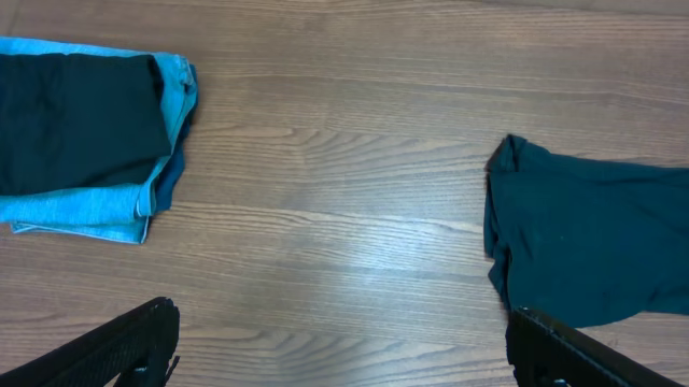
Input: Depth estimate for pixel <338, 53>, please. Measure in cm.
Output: ~55.4cm.
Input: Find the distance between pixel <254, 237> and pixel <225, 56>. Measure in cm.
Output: ~29.3cm.
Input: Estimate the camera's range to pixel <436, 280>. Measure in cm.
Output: ~47.2cm.
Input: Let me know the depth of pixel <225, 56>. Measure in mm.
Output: ~551mm.
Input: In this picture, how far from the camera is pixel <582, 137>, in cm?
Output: ~52.4cm.
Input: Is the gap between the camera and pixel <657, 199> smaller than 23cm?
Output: No.
